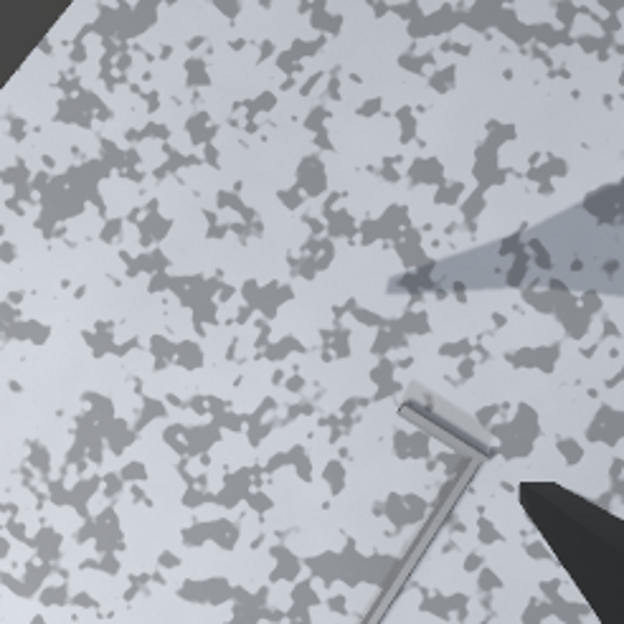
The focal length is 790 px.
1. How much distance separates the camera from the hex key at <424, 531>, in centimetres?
About 24.0 centimetres from the camera.
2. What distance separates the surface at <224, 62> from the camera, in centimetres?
About 24.7 centimetres.
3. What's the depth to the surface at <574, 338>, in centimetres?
I'd estimate 24.8 centimetres.
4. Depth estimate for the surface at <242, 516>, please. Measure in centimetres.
24.1 centimetres from the camera.
